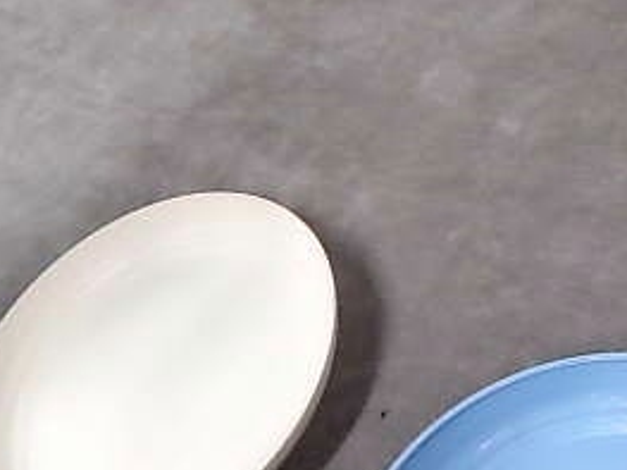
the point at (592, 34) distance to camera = 0.553 m
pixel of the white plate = (156, 375)
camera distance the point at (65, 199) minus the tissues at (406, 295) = no tissues visible
